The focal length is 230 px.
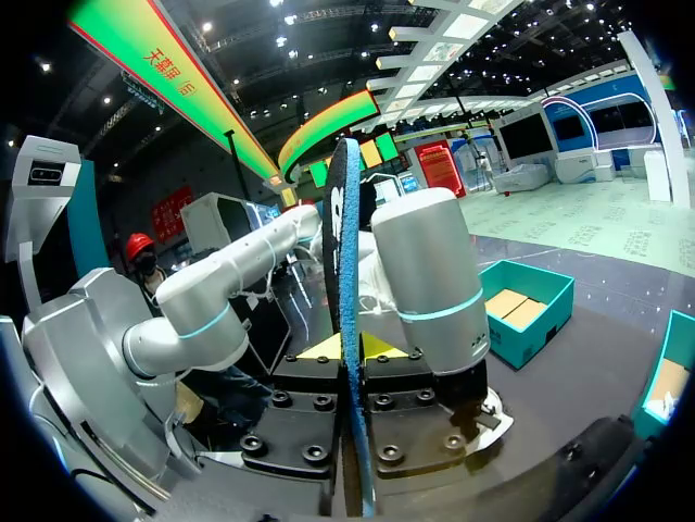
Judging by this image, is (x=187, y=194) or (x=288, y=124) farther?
(x=288, y=124)

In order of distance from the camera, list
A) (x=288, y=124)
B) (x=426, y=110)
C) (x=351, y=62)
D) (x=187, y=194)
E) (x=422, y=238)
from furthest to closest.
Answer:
(x=426, y=110)
(x=288, y=124)
(x=187, y=194)
(x=351, y=62)
(x=422, y=238)

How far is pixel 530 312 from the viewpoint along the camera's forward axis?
604 mm

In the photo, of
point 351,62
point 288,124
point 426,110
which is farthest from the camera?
point 426,110

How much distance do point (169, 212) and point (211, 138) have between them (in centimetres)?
289.2

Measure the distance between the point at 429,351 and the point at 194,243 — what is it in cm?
559.0

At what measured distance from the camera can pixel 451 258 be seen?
0.19m

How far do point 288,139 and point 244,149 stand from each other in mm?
1671

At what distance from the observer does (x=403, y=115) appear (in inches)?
338.90

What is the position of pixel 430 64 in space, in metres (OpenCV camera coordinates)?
(2.746, -6.526, 5.775)

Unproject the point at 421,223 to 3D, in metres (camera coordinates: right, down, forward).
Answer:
(0.059, -0.023, 0.187)

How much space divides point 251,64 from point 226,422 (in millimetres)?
7919

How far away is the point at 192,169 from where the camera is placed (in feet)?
21.10

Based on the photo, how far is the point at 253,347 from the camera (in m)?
1.96

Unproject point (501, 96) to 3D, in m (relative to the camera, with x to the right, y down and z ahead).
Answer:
(6.917, -7.173, 7.200)

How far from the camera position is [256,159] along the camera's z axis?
7.40 m

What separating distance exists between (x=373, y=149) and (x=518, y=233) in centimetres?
674.9

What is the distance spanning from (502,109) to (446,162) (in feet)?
17.39

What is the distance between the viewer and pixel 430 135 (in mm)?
8784

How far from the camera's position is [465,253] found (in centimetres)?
19.0

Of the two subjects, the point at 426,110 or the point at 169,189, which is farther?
the point at 426,110

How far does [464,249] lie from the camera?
0.19m

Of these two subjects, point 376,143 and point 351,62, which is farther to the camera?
point 376,143
